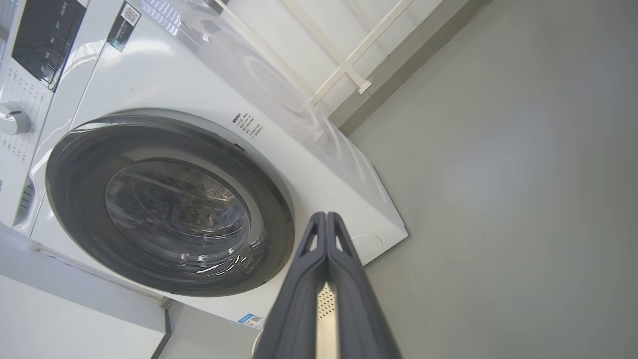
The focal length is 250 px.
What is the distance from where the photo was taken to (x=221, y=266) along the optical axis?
515 mm

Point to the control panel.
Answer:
(44, 35)

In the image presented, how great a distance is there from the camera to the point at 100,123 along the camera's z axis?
333 millimetres

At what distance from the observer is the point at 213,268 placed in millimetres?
516

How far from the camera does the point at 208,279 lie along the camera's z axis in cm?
51.7

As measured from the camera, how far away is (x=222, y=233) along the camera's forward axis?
0.536m

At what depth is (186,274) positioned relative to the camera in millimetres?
513

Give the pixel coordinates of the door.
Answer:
[75, 199]
